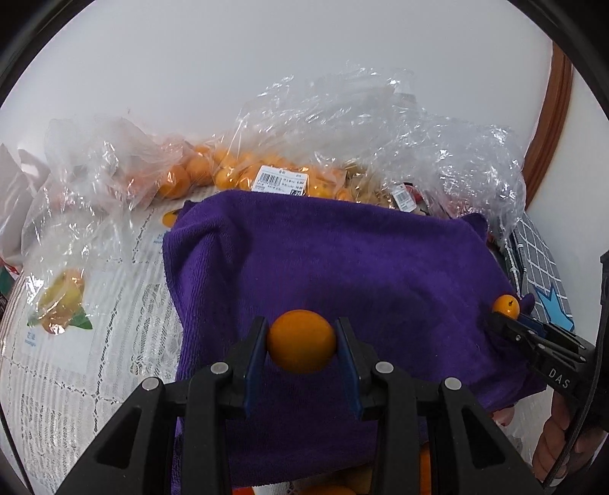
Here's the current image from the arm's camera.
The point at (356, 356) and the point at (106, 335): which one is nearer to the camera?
The point at (356, 356) is in front.
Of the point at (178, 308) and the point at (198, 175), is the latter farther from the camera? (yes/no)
yes
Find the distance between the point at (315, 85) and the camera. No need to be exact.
Roughly 9in from the viewpoint.
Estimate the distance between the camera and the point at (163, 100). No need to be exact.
It's about 9in away.
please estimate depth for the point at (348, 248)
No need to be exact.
9in from the camera.
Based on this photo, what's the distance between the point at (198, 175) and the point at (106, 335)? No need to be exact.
I'd say 8in.
